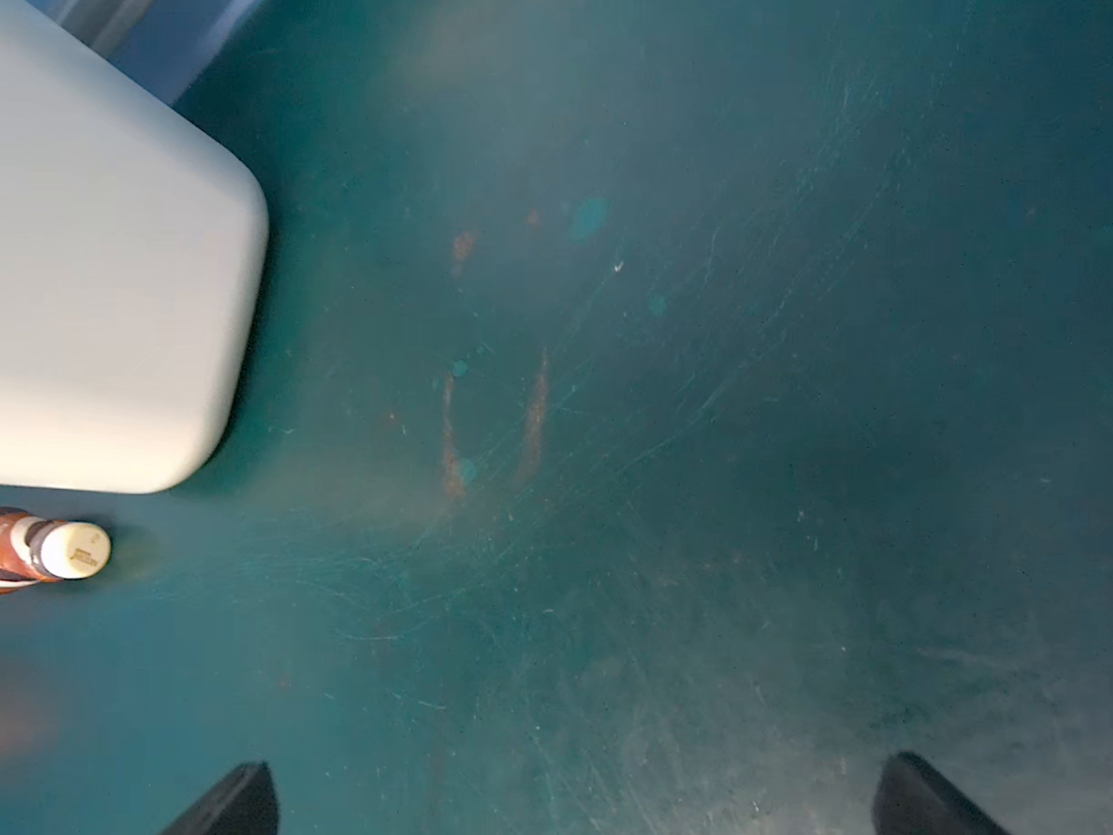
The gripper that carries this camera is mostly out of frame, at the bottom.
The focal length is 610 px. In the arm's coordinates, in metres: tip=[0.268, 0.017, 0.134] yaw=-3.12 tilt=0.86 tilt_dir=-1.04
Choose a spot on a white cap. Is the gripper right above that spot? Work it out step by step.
White cap: at (77, 544)
Where the gripper would land: (740, 696)
Gap right in the image ≈ -0.398 m
Gap up in the image ≈ 0.066 m
Image right, in the arm's axes = (cos(yaw), sin(yaw)) = (cos(-3.12), sin(-3.12)) = (-1.000, -0.022)
Image up, in the arm's axes = (-sin(yaw), cos(yaw)) = (0.022, -1.000)
Move = gap right · image right + gap up · image up = -0.398 · (-1.000, -0.022) + 0.066 · (0.022, -1.000) = (0.399, -0.057) m
Goal = tip + move = (0.268, 0.017) + (0.399, -0.057) = (0.667, -0.040) m
Length of the move = √(0.399² + (-0.057)²) = 0.403 m
Lined up (within 0.02 m)? 0.403 ≥ 0.02, so no
